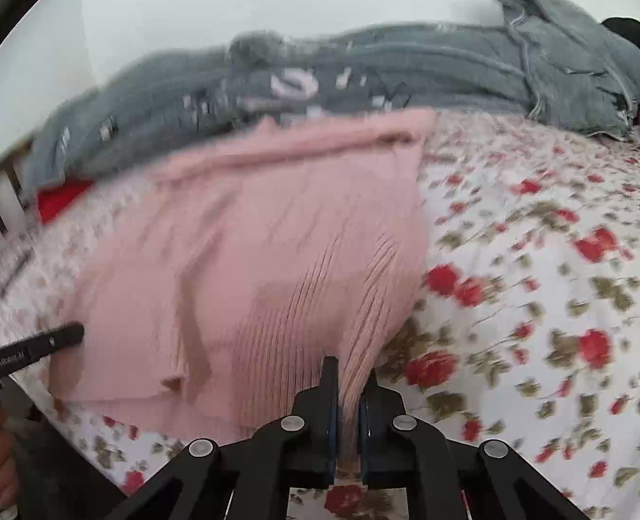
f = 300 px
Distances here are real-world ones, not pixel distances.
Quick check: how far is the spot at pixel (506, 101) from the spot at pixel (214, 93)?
Estimated: 23.2 in.

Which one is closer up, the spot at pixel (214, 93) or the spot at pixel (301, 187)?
That's the spot at pixel (301, 187).

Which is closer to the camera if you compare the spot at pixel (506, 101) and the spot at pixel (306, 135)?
The spot at pixel (306, 135) is closer to the camera.

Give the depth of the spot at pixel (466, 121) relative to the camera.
15.7 in.

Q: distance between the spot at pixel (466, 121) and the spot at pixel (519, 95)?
My estimate is 6.1 in.

